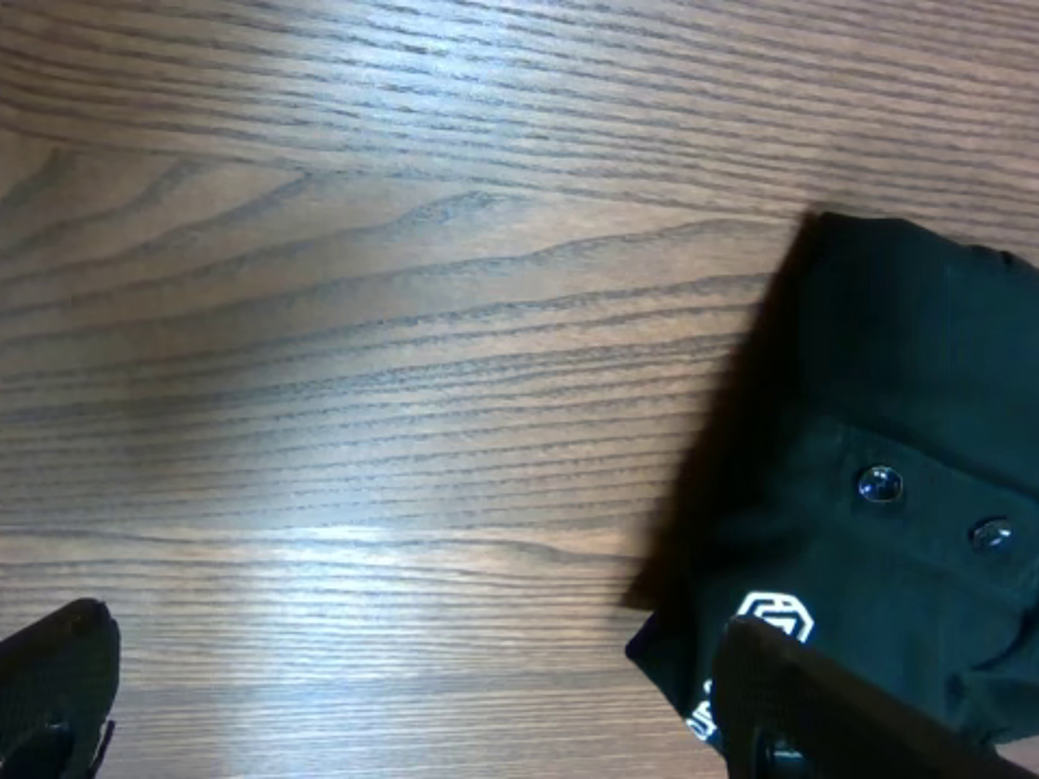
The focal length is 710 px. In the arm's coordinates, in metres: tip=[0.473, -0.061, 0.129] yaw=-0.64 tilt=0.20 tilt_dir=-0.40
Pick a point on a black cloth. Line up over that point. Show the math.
Black cloth: pixel (940, 379)
Spot straight below the gripper: (333, 328)
Error right in the image ≈ 0.171 m
Error up in the image ≈ -0.006 m
Image right, in the arm's axes = (cos(yaw), sin(yaw)) = (cos(-0.64), sin(-0.64)) = (0.802, -0.597)
Image up, in the arm's axes = (-sin(yaw), cos(yaw)) = (0.597, 0.802)
Move = error right · image right + error up · image up = 0.171 · (0.802, -0.597) + (-0.006) · (0.597, 0.802) = (0.134, -0.107) m
Target = tip + move = (0.473, -0.061) + (0.134, -0.107) = (0.607, -0.168) m
Distance to move = √(0.134² + (-0.107)²) = 0.171 m
Lined up before the move (within 0.02 m)? 0.171 ≥ 0.02, so no
